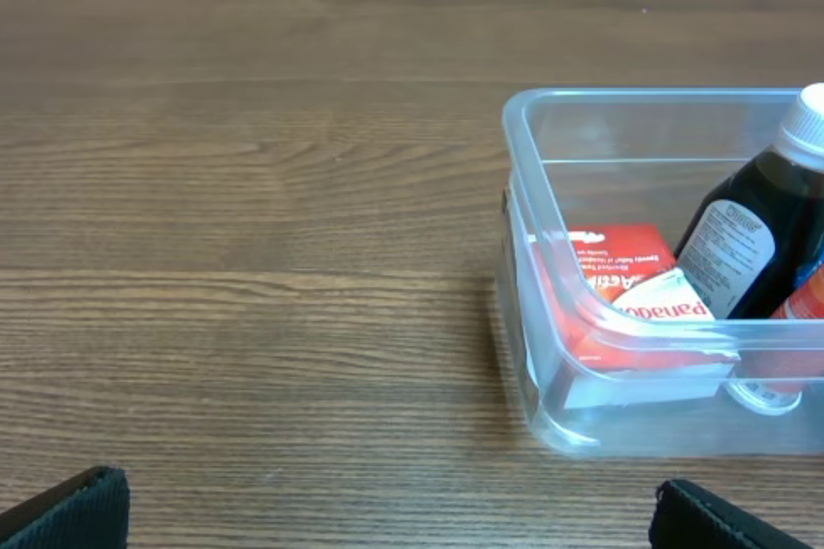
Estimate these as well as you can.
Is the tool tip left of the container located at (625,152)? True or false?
True.

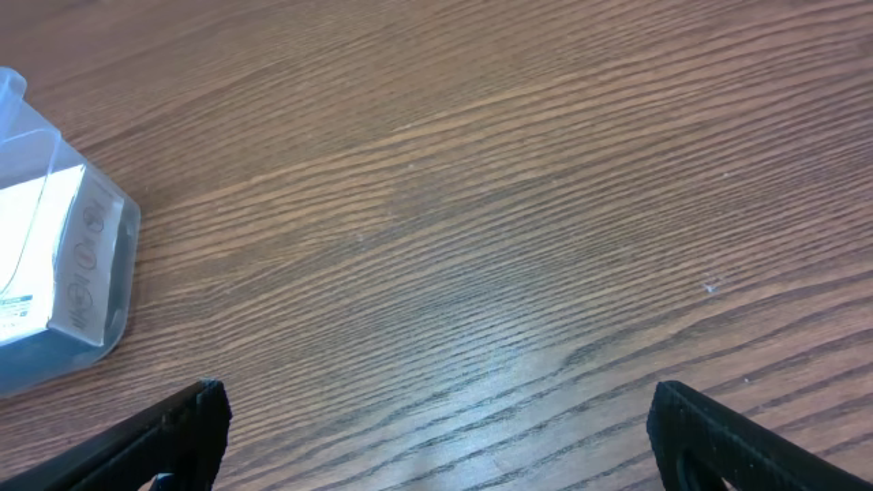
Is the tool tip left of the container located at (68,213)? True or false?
False.

